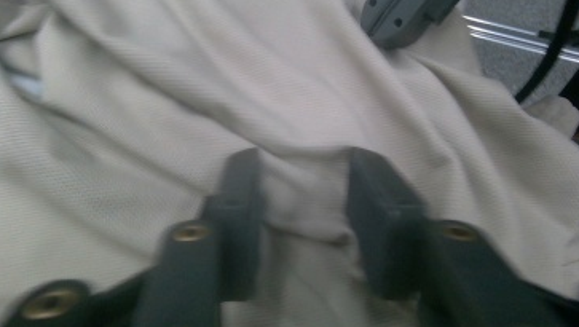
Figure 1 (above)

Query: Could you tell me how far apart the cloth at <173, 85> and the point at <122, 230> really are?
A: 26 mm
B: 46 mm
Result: B
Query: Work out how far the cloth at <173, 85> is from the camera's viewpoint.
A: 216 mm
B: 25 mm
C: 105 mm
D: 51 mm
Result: C
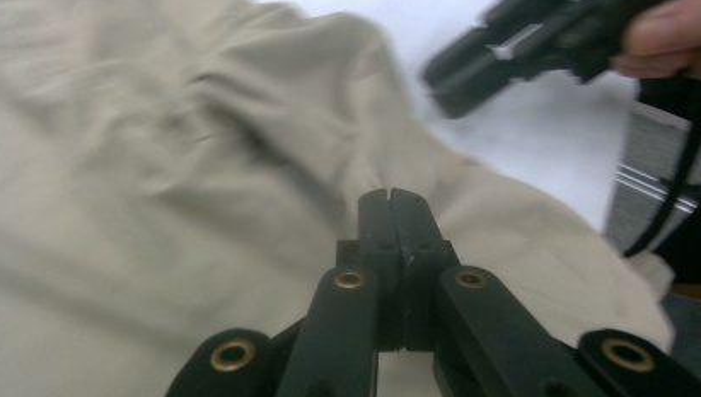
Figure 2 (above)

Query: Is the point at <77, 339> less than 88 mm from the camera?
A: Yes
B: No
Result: B
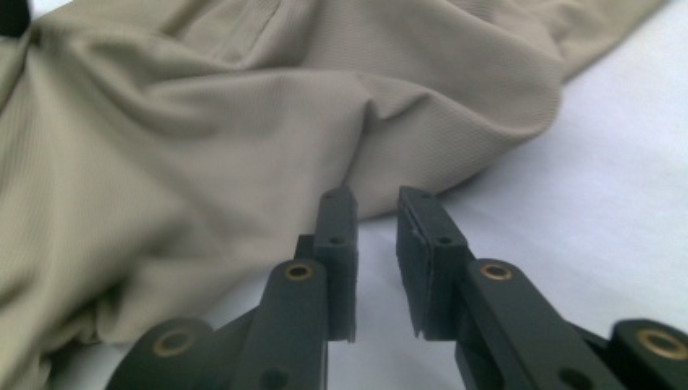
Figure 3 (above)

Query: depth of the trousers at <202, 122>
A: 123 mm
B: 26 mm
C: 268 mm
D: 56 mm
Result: A
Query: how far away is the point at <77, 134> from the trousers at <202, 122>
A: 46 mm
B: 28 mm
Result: A
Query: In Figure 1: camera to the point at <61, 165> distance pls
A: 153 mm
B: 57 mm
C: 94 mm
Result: C
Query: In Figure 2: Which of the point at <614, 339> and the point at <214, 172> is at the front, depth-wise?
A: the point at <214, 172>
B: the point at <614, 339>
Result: B
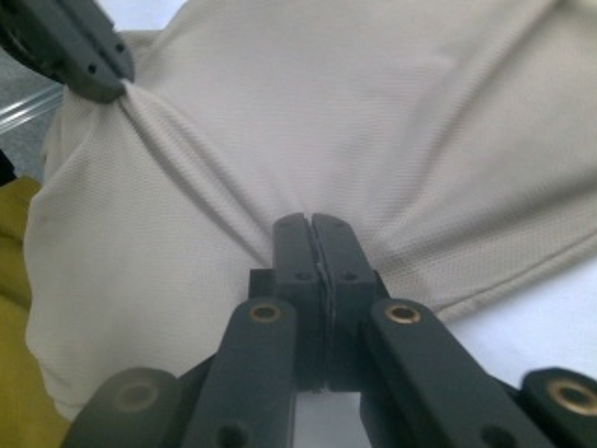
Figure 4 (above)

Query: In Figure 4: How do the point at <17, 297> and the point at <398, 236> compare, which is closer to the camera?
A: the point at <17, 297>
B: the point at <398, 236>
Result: B
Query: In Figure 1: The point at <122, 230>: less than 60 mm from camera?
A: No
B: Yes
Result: A
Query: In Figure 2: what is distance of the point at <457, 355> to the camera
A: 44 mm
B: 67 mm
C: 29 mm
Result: B
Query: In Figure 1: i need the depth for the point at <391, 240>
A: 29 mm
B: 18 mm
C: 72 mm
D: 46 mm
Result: C
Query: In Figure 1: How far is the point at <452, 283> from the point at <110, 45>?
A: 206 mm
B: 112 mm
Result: B
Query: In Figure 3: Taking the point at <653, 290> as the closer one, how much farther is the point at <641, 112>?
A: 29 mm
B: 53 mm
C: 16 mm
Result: A
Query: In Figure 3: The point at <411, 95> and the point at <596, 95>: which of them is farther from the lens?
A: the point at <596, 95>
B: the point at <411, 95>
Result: A
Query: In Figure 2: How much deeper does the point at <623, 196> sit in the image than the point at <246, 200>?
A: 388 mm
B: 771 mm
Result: B
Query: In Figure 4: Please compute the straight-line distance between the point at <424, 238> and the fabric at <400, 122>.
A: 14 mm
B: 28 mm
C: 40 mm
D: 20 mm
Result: C
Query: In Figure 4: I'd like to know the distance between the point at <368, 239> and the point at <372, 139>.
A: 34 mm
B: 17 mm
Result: A
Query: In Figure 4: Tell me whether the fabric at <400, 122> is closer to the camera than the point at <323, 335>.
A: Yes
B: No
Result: B
